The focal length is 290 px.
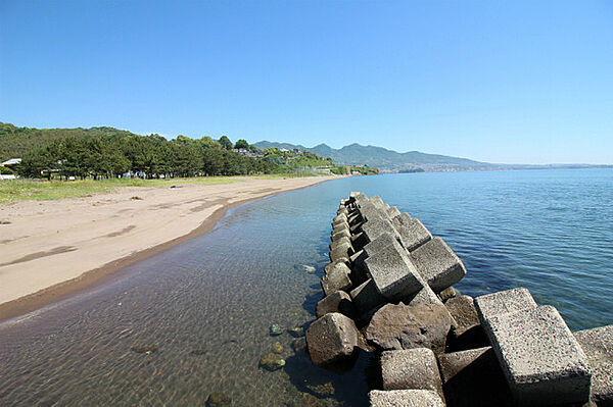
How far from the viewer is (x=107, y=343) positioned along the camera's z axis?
6.05 meters

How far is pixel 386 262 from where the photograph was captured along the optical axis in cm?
575

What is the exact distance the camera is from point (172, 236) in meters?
15.1

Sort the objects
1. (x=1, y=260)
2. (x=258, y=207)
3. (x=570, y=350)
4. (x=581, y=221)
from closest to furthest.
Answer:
(x=570, y=350)
(x=1, y=260)
(x=581, y=221)
(x=258, y=207)

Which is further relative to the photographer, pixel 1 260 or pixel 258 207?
pixel 258 207

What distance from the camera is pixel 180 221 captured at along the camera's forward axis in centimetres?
1850

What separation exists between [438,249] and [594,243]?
13.2 m

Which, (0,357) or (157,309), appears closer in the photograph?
(0,357)

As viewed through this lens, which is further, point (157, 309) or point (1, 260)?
point (1, 260)

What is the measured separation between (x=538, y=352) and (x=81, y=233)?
17.3 m

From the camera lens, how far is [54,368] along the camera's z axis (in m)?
5.28

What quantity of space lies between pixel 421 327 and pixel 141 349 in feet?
18.0

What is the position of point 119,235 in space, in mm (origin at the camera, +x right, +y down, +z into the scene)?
(-9257, 1564, 14188)

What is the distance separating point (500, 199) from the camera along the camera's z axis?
3550 centimetres

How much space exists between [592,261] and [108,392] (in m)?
15.7

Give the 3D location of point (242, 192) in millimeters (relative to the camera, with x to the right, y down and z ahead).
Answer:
(-9729, -1712, 43781)

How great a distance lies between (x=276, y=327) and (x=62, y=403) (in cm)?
380

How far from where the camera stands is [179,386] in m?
4.90

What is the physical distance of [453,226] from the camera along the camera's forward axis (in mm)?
18859

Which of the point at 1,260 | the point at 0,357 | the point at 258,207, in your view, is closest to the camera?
the point at 0,357

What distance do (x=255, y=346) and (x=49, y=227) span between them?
14.6 m

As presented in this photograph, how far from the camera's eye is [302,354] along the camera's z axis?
223 inches

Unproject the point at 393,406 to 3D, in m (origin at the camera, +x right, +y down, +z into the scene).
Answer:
(0.98, 2.27, 3.21)
